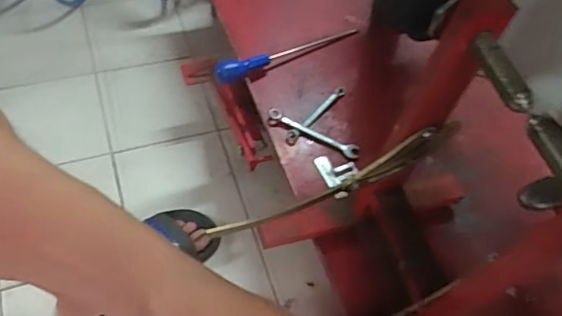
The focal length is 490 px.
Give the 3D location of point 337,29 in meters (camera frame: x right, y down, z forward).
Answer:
(0.097, -0.220, 0.833)

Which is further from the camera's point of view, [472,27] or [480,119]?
[480,119]

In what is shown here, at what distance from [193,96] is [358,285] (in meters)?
0.50

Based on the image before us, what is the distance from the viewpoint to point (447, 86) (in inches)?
16.30

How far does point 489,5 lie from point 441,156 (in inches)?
15.25

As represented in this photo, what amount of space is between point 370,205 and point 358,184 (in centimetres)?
6.9

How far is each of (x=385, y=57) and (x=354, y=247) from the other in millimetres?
318

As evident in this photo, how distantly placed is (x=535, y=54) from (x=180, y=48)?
70.1 cm

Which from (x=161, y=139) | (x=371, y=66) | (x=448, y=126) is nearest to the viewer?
(x=448, y=126)

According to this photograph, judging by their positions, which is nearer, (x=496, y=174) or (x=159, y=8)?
(x=496, y=174)

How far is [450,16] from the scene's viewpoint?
361 mm

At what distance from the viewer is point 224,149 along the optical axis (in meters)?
0.91

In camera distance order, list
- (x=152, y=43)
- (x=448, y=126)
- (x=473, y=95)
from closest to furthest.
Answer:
(x=448, y=126) < (x=473, y=95) < (x=152, y=43)

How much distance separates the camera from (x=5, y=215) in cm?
23.5

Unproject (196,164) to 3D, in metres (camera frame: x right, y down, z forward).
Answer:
(-0.156, 0.013, 0.897)

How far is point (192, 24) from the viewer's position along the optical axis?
106.6 cm

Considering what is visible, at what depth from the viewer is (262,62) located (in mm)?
764

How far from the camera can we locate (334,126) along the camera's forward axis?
0.74m

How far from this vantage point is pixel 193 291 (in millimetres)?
225

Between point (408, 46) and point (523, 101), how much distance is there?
0.45m

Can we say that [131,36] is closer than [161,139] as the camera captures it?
No

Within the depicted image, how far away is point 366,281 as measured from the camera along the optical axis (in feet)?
2.04

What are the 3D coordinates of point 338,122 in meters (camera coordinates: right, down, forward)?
(0.089, -0.055, 0.749)
